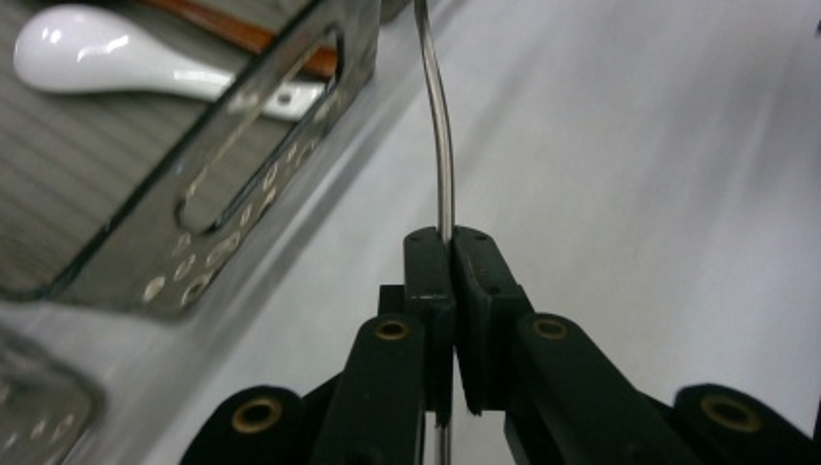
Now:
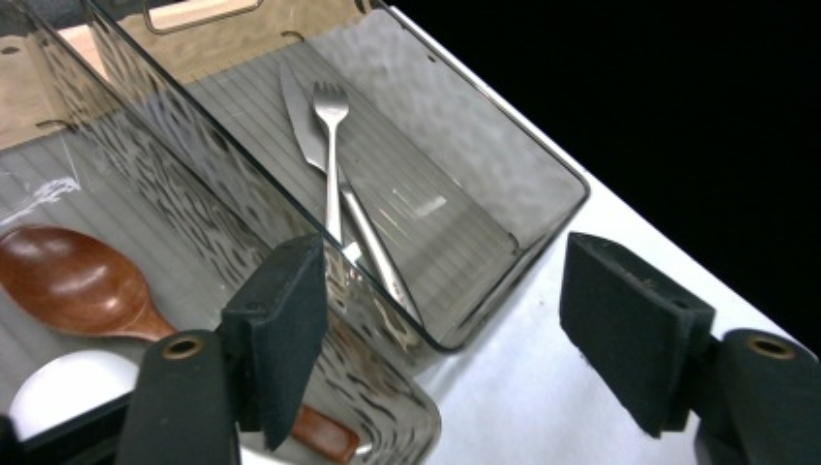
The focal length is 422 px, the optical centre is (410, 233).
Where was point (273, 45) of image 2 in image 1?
out of view
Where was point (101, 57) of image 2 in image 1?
out of view
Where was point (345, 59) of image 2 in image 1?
out of view
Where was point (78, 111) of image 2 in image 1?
out of view
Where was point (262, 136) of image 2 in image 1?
out of view
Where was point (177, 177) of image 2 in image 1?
out of view
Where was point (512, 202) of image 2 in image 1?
out of view
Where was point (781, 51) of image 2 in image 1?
out of view
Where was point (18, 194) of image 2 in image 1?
out of view
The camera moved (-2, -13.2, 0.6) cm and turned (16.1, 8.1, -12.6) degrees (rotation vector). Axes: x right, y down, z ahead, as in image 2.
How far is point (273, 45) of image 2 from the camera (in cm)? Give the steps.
Match in image 1: out of view, so can't triangulate
Depth: about 33.5 cm
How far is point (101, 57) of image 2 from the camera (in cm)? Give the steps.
Match in image 1: out of view, so can't triangulate
Depth: about 23.7 cm
